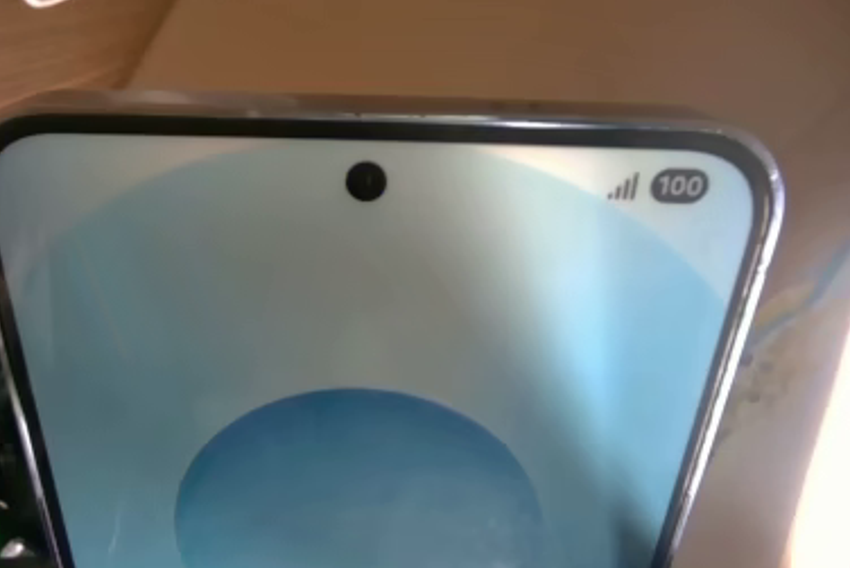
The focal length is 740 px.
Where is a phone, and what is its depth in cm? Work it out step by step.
Position in the image: (369, 313)
Edge pixels: (21, 423), (715, 423)
Apparent span = 715 - 21 = 694 px
Actual span ≈ 7.4 cm
Depth = focal length × actual span / apparent span = 740 × 7.4 / 694 = 7.9 cm
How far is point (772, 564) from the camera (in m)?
2.307
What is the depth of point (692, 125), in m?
0.064
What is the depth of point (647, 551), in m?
0.085
